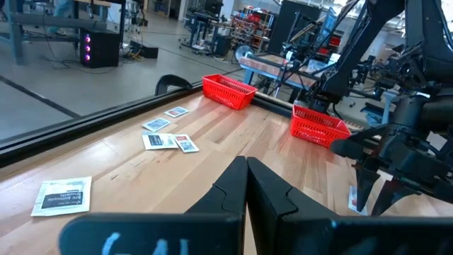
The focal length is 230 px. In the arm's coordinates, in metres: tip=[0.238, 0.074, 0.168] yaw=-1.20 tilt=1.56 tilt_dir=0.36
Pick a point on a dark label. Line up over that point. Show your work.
Dark label: at (69, 198)
Going straight down, the gripper lands: below the picture
Error right in the picture ≈ -0.158 m
Error up in the picture ≈ 0.118 m
Picture right, in the arm's axes = (cos(yaw), sin(yaw)) = (cos(-1.20), sin(-1.20)) = (0.362, -0.932)
Picture up, in the arm's axes = (-sin(yaw), cos(yaw)) = (0.932, 0.362)
Move = error right × picture right + error up × picture up = -0.158 × (0.362, -0.932) + 0.118 × (0.932, 0.362) = (0.053, 0.190) m
Target = tip + move = (0.238, 0.074) + (0.053, 0.190) = (0.291, 0.264) m
Distance to move = √(0.053² + 0.190²) = 0.197 m
Lined up before moving (within 0.02 m)? 0.197 ≥ 0.02, so no
